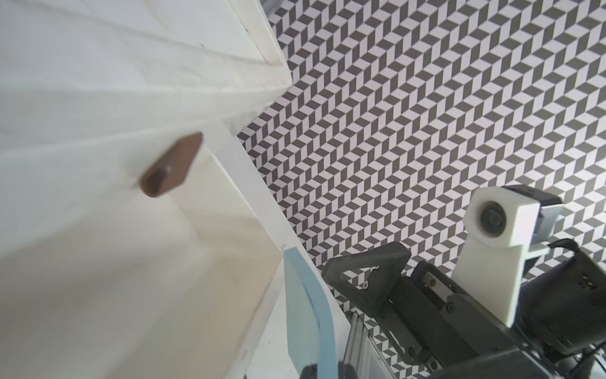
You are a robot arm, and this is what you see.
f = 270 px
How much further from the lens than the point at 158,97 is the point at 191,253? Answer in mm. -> 193 mm.
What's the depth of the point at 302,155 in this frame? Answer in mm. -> 730 mm.
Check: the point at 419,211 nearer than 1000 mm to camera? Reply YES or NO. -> YES.
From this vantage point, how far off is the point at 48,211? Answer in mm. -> 104 mm.
